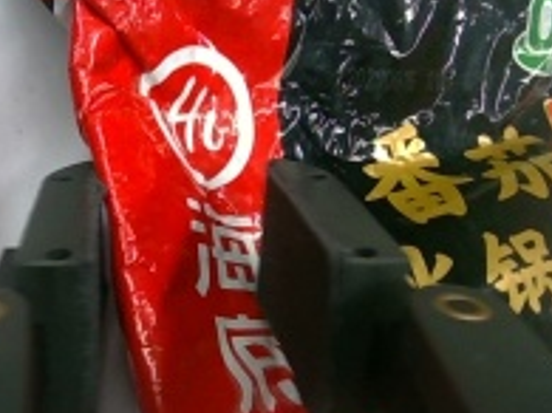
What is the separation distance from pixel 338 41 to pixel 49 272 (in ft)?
0.230

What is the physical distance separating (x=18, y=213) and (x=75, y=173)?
0.020m

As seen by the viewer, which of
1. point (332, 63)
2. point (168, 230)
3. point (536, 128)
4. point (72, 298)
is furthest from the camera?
point (536, 128)

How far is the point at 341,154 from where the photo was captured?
0.121 m

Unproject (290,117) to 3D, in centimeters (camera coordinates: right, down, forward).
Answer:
(0.2, -1.6, 11.3)

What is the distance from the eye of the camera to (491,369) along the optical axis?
67 millimetres

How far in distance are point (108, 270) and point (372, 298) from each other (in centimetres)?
3.9

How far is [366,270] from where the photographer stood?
77 mm

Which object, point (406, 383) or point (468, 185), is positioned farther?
point (468, 185)

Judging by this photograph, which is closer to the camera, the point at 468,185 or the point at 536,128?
the point at 468,185

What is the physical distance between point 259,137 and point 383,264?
0.041m

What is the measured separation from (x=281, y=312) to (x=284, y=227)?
0.012 m

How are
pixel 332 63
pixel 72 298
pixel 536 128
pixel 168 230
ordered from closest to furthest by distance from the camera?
1. pixel 72 298
2. pixel 168 230
3. pixel 332 63
4. pixel 536 128

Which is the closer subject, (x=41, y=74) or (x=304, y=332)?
(x=304, y=332)

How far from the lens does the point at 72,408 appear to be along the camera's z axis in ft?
0.246

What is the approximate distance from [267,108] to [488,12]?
0.191 feet

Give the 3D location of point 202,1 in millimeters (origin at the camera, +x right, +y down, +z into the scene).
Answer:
(-12, -34, 102)

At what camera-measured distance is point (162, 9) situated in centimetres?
9.9

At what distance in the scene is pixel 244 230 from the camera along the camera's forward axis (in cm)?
10.2

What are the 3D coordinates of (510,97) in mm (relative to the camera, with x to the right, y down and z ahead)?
(49, -23, 148)

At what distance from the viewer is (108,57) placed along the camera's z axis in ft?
0.314

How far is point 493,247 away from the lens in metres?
0.122

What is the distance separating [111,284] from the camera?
91 millimetres
